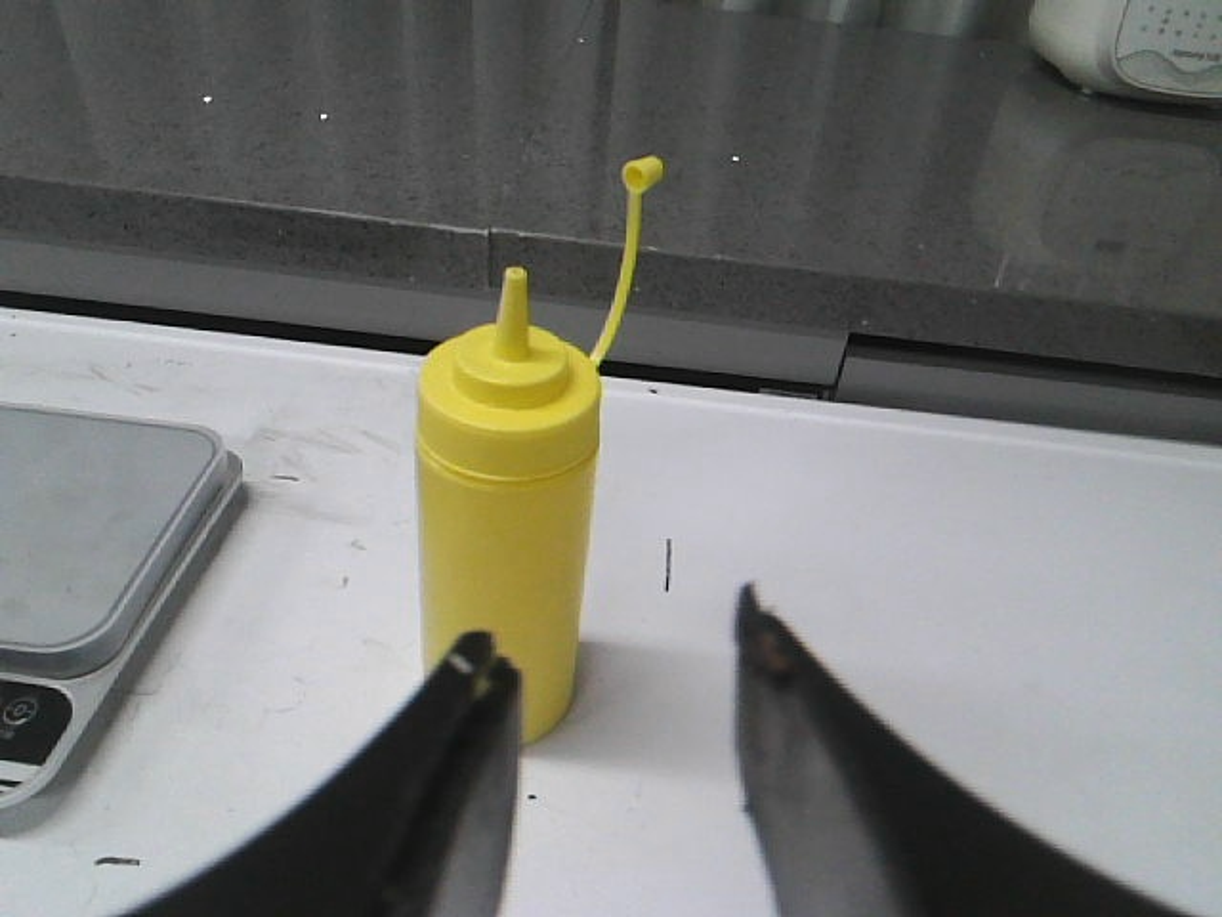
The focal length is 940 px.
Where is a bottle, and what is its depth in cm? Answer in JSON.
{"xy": [510, 396], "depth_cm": 28.9}
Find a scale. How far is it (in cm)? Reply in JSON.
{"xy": [117, 507], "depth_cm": 42.3}
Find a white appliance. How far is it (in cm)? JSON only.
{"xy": [1142, 48], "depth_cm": 81.5}
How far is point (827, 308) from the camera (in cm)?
55.6
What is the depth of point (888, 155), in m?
0.705
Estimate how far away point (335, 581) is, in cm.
44.7
